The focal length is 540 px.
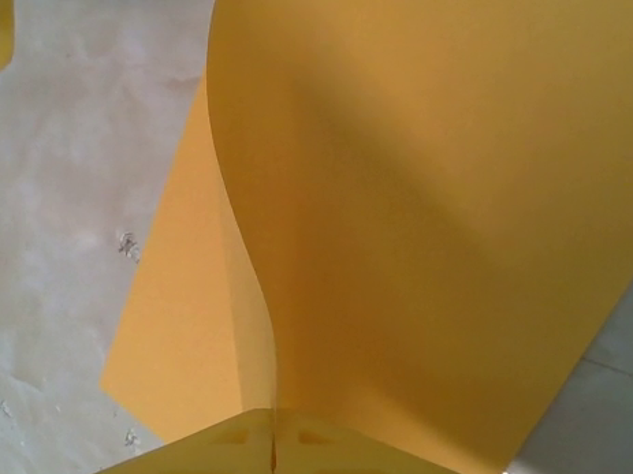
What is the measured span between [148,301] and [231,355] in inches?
1.10

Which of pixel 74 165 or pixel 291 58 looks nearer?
pixel 291 58

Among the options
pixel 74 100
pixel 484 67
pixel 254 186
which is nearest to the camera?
pixel 484 67

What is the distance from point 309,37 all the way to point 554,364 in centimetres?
8.0

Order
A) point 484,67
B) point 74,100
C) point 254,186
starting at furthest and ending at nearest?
point 74,100
point 254,186
point 484,67

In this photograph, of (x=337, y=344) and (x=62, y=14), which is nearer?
(x=337, y=344)

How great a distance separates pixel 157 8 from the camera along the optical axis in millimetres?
128

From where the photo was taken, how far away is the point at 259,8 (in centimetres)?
11.6

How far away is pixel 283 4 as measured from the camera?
114mm

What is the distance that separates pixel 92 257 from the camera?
14.5cm

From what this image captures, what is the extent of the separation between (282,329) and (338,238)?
2.5cm

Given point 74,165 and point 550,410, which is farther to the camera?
point 74,165

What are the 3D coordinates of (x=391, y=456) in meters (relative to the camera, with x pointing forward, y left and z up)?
(0.073, -0.010, -0.030)

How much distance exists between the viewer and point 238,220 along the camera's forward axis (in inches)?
4.91

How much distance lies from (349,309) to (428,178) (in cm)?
3.2

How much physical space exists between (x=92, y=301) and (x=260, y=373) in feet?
0.18

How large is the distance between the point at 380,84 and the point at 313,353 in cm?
5.9

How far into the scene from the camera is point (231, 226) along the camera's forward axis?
126 millimetres

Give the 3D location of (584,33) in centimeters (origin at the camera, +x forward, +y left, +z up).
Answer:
(9.4, -4.5, 3.5)

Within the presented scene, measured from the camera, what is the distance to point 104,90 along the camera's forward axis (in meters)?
0.14

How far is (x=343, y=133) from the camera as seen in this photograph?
0.11m

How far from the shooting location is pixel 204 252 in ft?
0.43

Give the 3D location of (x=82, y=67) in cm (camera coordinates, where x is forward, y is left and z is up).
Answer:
(13.9, 6.3, 4.6)
